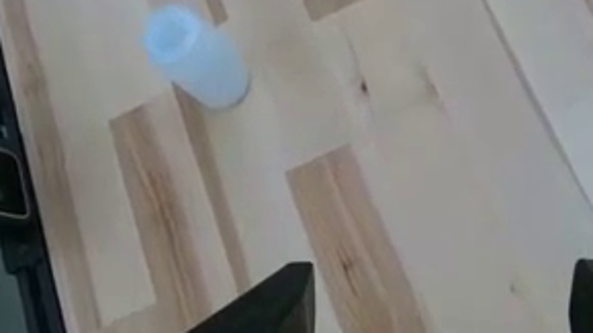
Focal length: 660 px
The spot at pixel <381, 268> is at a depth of 32.1 centimetres.
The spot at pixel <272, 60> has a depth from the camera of 37.4 centimetres.
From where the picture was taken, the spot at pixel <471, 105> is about 32.8 centimetres away.
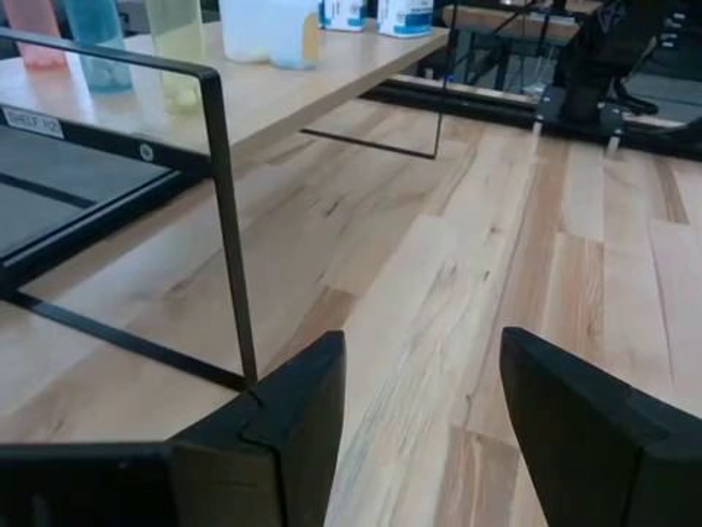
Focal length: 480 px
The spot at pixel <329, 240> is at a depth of 42.5 centimetres.
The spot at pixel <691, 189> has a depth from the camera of 54.5 centimetres.
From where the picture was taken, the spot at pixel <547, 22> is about 152.0 centimetres away.
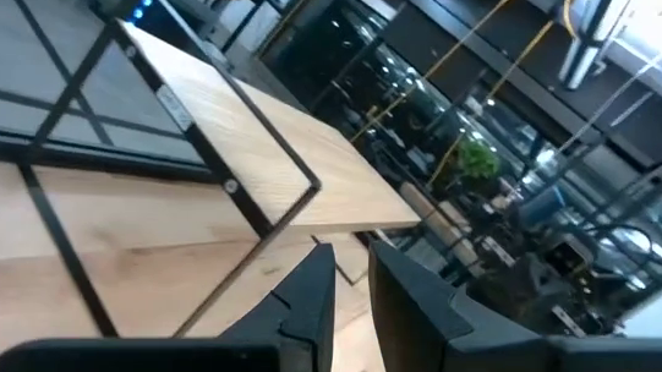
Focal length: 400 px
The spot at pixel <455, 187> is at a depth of 213.0 centimetres.
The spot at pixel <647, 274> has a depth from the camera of 300.4 centimetres.
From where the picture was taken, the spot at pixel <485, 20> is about 367.2 centimetres away.
